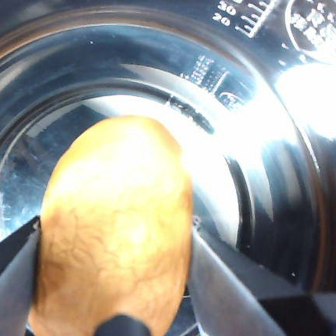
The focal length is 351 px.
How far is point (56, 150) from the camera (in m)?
0.185
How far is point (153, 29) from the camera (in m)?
0.150
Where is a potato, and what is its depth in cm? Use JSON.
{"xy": [113, 228], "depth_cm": 10.4}
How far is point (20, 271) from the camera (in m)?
0.102
